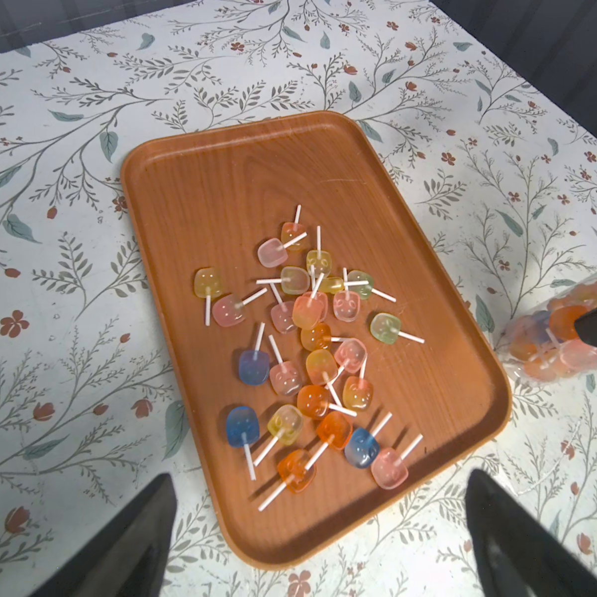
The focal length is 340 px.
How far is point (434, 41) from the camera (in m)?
0.442
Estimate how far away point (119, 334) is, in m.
0.230
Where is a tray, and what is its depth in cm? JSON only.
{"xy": [214, 187], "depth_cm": 28.6}
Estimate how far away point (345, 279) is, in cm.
26.9
